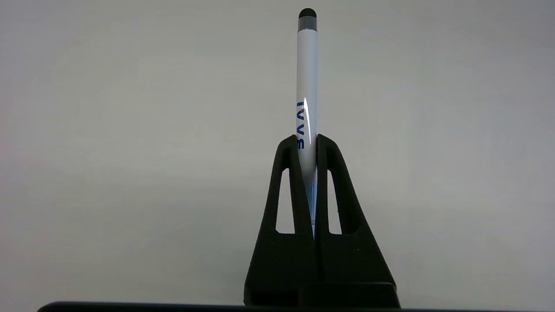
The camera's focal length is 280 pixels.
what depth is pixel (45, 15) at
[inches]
about 12.0 in
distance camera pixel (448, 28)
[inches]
about 10.6 in
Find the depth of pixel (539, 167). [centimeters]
about 24.2 cm
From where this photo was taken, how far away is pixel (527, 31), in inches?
about 10.3 in
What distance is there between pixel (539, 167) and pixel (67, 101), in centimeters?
about 45.1 cm
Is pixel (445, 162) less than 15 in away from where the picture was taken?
yes
